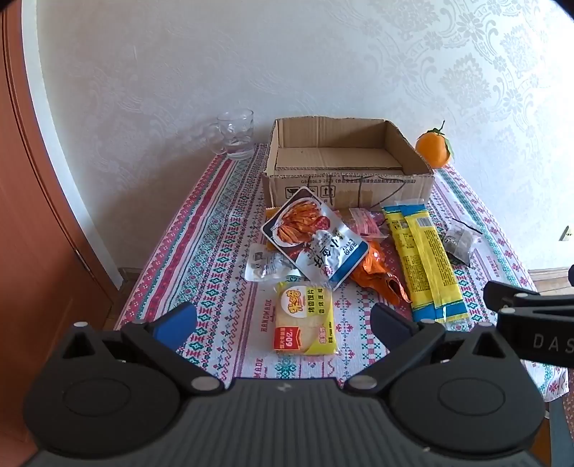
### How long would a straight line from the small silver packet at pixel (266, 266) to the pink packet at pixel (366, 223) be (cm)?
13.8 cm

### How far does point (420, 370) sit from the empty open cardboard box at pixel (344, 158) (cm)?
50.9 cm

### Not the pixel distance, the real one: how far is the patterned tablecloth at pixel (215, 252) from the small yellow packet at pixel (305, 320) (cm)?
16.9 cm

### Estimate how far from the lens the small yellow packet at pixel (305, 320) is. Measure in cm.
24.8 cm

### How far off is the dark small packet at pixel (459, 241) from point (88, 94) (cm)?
91.4 cm

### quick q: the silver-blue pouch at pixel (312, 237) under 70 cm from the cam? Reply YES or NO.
YES

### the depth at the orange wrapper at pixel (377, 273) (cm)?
27.7 cm

